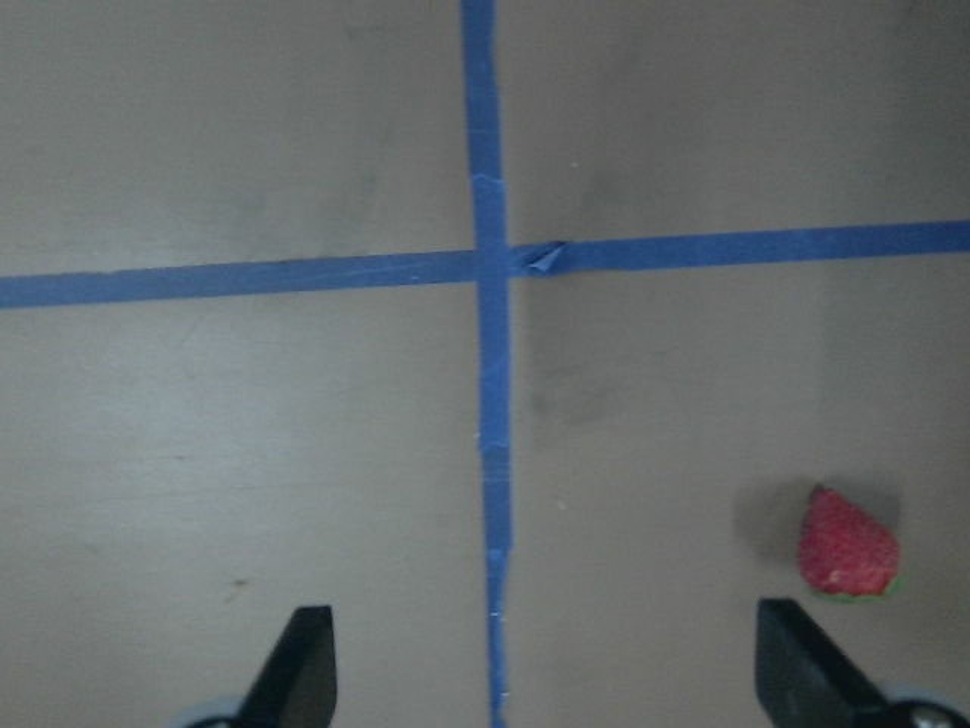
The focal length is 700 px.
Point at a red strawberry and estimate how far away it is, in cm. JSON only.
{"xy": [846, 549], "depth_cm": 22.5}
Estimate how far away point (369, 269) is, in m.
0.220
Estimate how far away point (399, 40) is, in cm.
20.1
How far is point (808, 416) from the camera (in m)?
0.236
